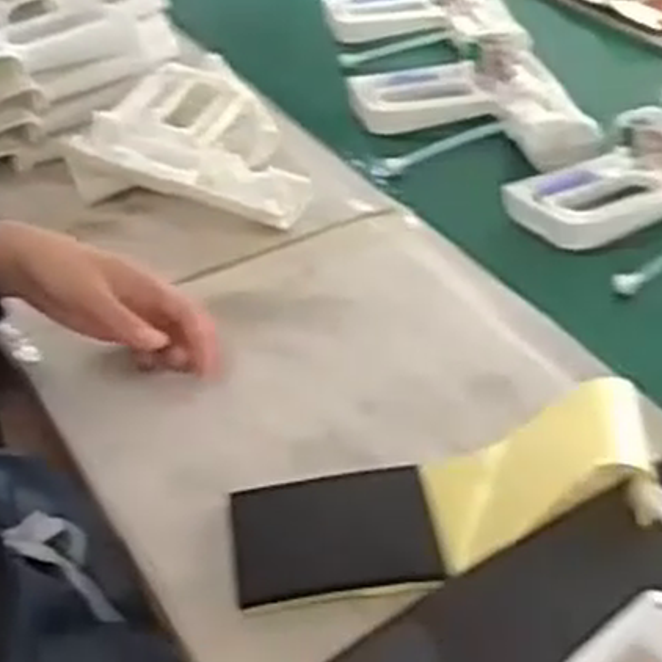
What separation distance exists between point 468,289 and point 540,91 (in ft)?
1.133

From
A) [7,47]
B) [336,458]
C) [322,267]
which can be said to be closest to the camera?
[336,458]

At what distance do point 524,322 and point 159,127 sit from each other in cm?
38.5

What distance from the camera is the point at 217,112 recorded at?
1.137 metres

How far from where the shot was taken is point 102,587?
2.892 ft

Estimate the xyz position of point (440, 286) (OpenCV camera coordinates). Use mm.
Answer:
(80, -33, 921)

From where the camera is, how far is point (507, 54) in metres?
1.226

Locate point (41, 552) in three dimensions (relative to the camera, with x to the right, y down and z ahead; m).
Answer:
(-0.200, 0.154, 0.861)

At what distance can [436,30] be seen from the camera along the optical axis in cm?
133.6

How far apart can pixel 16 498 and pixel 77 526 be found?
1.99 inches

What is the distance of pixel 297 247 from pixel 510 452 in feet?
1.084

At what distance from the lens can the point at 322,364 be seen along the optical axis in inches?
34.36

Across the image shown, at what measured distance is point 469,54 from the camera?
1233 millimetres

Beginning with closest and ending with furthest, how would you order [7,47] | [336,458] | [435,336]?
[336,458], [435,336], [7,47]

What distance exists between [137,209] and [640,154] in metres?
0.437

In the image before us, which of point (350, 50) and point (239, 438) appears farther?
point (350, 50)

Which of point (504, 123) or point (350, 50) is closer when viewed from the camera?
point (504, 123)

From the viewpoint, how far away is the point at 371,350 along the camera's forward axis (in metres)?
0.879

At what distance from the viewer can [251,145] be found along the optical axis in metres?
1.136

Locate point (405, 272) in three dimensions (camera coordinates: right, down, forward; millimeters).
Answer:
(56, -44, 940)

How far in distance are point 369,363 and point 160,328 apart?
0.147 metres

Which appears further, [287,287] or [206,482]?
[287,287]

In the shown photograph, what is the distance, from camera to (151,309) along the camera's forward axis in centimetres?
86.5
